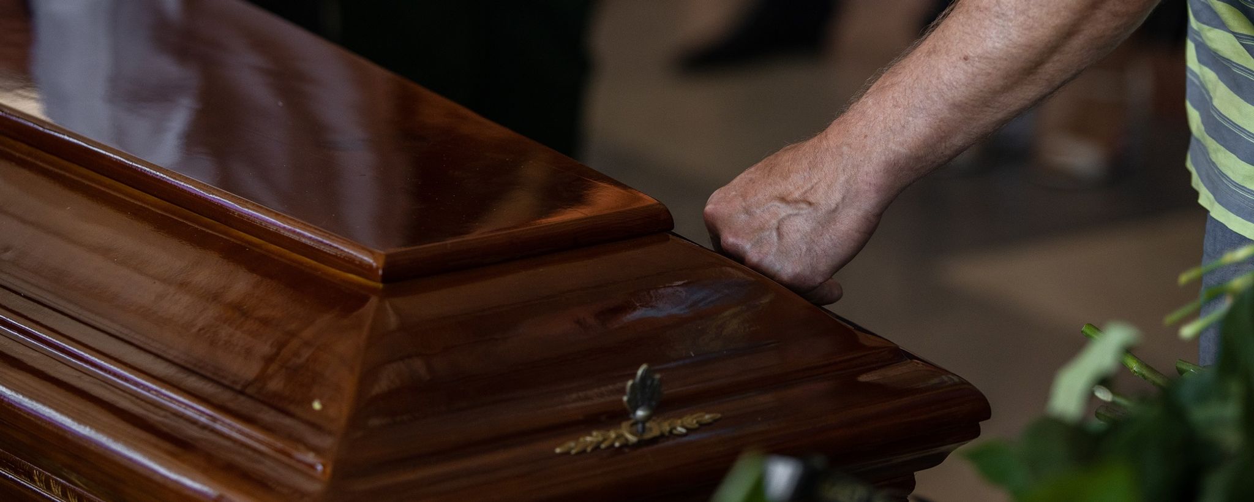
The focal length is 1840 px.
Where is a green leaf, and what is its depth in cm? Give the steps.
Location: (1088, 372)
Edges: (1051, 415), (1129, 325)
Span in pixels = √((1129 − 1051)² + (415 − 325)²) = 119 px
True span ≈ 6.9 cm
Distance from the camera = focal length × true span / span in pixels = 1840 × 6.9 / 119 = 106.7 cm
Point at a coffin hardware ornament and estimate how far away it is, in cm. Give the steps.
Location: (640, 418)
Edges: (553, 450), (716, 413)
Span in pixels = √((716 − 553)² + (450 − 413)²) = 167 px
True span ≈ 13.1 cm
Distance from the camera = focal length × true span / span in pixels = 1840 × 13.1 / 167 = 144.3 cm
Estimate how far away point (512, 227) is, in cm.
162.2
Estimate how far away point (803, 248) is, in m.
1.875
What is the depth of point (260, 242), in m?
1.606
